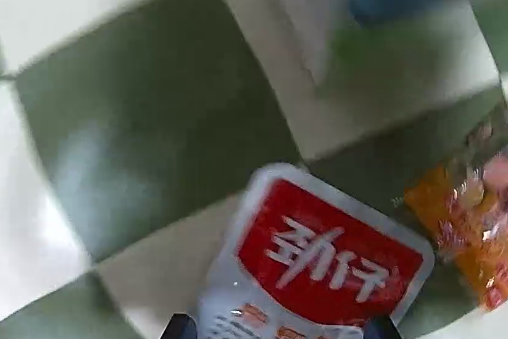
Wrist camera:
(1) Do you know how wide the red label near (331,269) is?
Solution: 36 millimetres
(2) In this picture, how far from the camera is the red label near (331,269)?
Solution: 119 millimetres
